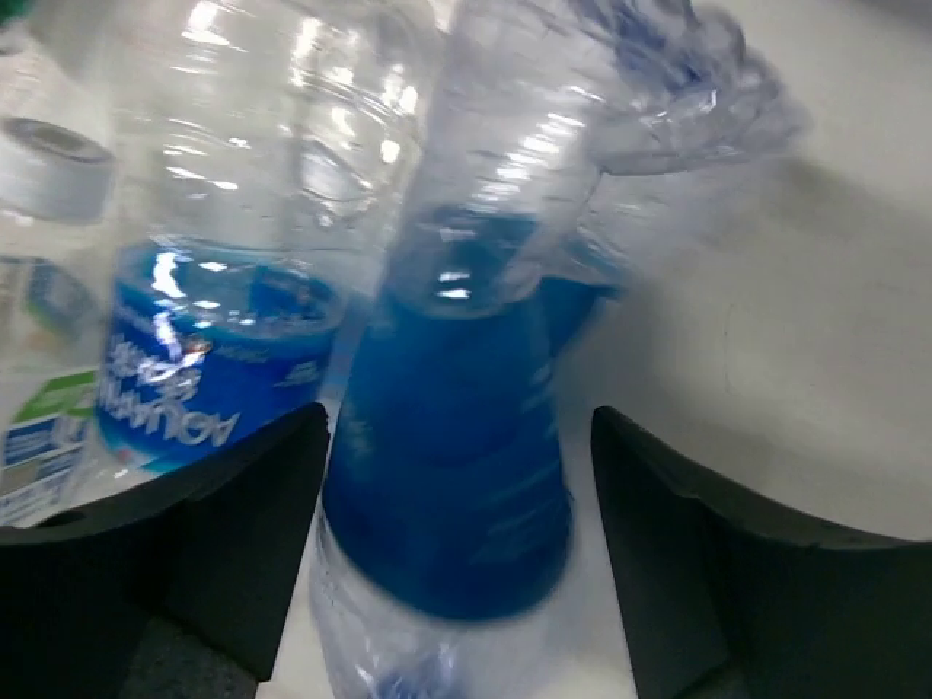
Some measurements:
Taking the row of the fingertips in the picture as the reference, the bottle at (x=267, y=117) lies above it.
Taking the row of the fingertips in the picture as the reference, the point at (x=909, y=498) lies below it.
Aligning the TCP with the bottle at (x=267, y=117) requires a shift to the left.
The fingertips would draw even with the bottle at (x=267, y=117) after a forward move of 83 millimeters.
